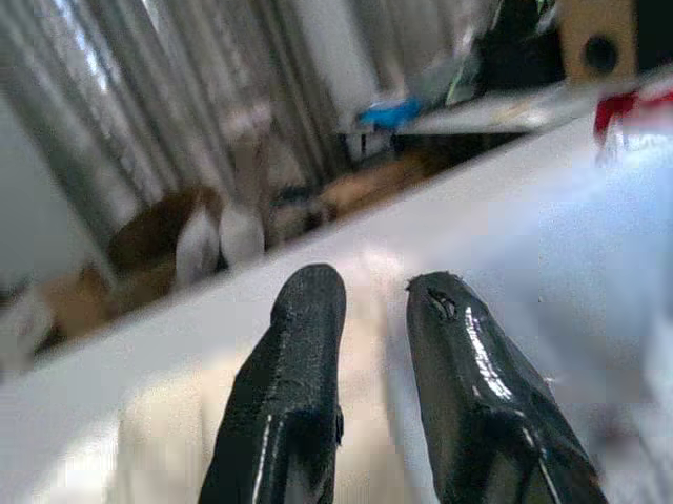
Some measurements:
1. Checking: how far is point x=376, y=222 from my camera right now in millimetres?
881 mm
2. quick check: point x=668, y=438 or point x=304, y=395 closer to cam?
point x=304, y=395
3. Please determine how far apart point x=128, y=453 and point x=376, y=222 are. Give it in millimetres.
609 mm
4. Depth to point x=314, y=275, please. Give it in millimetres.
91 mm
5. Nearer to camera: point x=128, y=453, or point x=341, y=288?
point x=341, y=288
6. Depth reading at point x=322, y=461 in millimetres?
61 mm
